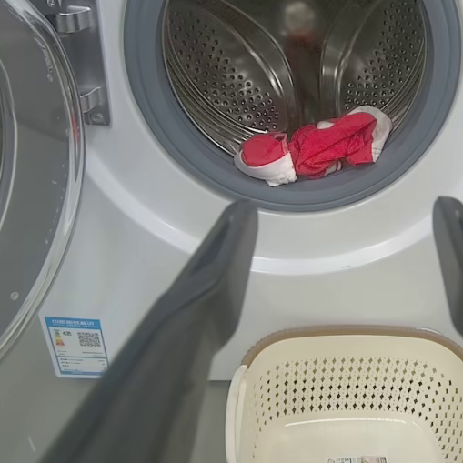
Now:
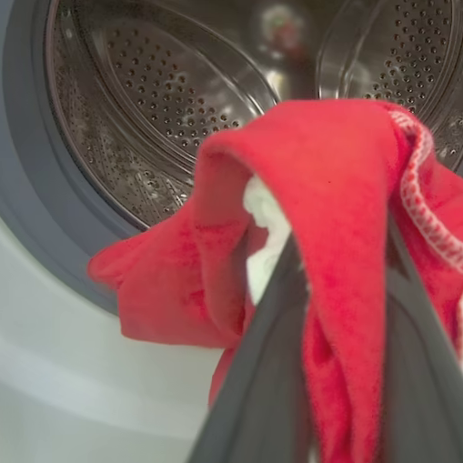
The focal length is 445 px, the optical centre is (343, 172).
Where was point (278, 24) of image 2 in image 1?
[296, 16]
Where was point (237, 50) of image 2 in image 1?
[266, 33]
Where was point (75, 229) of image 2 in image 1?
[174, 118]
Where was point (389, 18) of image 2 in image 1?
[379, 19]
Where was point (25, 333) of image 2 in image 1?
[133, 181]
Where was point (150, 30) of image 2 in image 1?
[202, 13]
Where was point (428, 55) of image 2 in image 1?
[406, 49]
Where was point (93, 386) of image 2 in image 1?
[168, 223]
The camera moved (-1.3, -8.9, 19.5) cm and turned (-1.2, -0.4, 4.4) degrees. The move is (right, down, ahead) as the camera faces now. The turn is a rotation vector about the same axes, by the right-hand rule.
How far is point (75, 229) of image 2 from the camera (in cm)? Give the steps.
Same point in image 1: (174, 118)
Lens distortion: small
With the camera's turn undone = (174, 118) rotated by (1.2, 0.4, -4.4) degrees = (173, 122)
Parallax in y = 122 - 229 = -107 px
Pixels from centre = 122 - 172 = -50 px
Depth = (focal length × move down - pixels from centre × move ahead) / parallax = (445 × (-8.9) - (-50) × 19.5) / (-107) = (-3960.5 - (-975)) / (-107) = -2985.5 / (-107) = 27.9 cm
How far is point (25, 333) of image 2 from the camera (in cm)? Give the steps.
Same point in image 1: (133, 181)
Lens distortion: too large to triangulate
Estimated depth ≈ 28.5 cm
